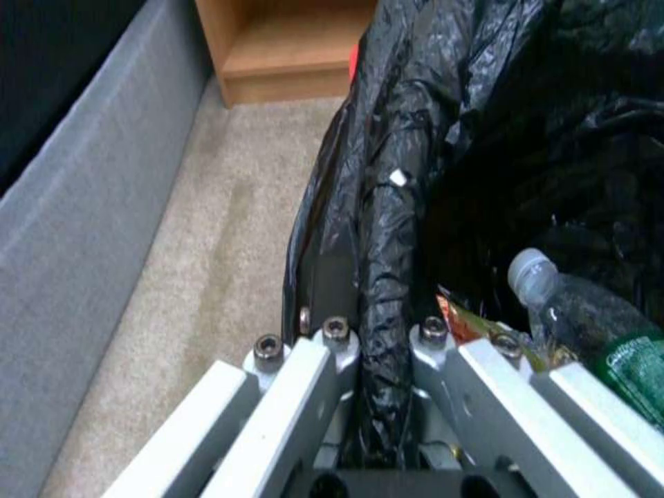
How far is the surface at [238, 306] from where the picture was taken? 50.4 centimetres.
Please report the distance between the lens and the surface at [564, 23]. 14.9 centimetres.
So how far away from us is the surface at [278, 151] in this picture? 67.8 centimetres.
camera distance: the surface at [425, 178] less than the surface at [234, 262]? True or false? True.
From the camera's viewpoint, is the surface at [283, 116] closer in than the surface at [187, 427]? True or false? False.
